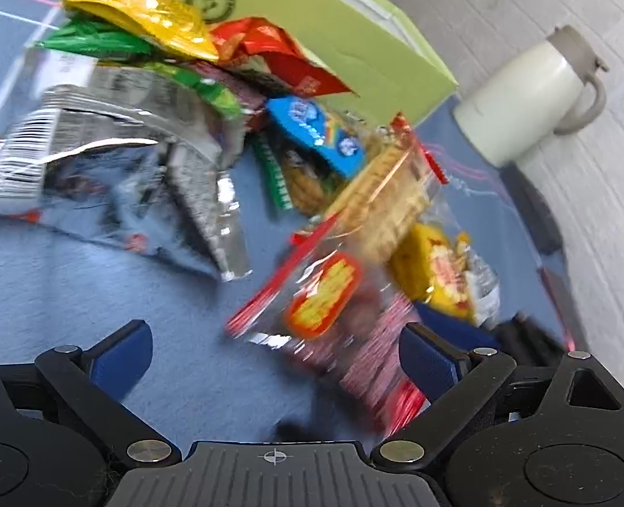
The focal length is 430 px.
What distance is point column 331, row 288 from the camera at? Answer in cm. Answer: Approximately 18.5 cm
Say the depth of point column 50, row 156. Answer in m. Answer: Approximately 0.122 m
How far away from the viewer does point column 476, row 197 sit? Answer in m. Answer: Approximately 0.504 m
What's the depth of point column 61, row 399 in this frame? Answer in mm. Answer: Approximately 70 mm
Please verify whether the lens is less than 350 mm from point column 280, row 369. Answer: Yes
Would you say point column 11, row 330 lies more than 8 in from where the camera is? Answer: No
